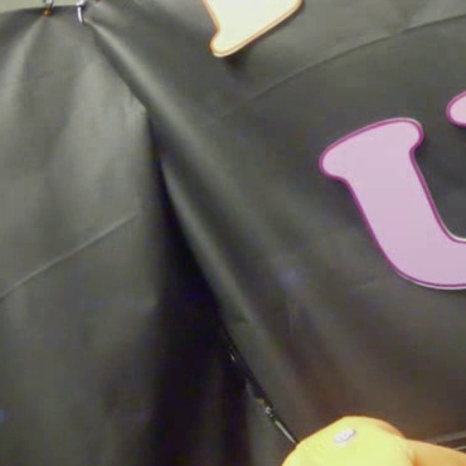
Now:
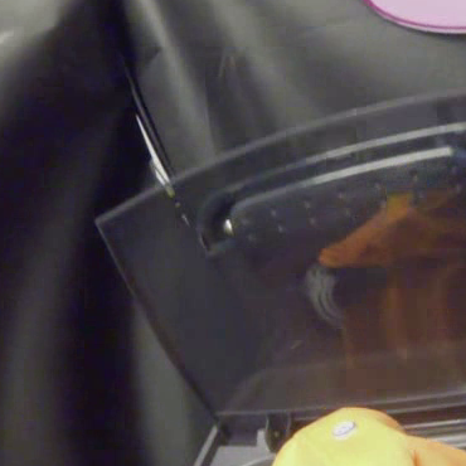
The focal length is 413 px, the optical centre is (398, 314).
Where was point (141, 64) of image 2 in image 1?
[232, 327]
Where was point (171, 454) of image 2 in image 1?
out of view
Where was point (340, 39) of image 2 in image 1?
[376, 297]
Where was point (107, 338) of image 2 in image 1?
out of view
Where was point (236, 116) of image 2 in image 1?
[310, 355]
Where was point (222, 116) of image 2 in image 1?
[301, 358]
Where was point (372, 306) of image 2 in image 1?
out of view
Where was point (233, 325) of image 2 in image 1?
out of view
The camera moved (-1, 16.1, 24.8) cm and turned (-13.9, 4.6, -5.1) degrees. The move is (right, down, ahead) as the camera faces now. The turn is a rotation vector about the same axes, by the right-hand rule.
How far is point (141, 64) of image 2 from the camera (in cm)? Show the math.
In image 1: (232, 327)
Lens distortion: too large to triangulate
Depth by eye ≈ 30.5 cm
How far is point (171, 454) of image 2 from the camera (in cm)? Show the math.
In image 1: out of view, so can't triangulate
Depth by eye ≈ 37.0 cm
